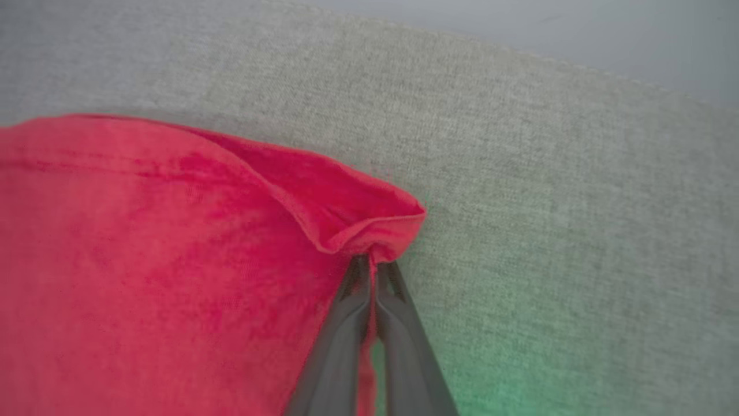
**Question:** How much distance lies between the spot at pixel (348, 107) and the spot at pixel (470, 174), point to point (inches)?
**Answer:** Around 2.1 in.

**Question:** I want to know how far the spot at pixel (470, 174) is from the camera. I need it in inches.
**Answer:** The depth is 4.1 in.

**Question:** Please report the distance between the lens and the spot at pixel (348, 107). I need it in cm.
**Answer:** The camera is 11.4 cm from the spot at pixel (348, 107).

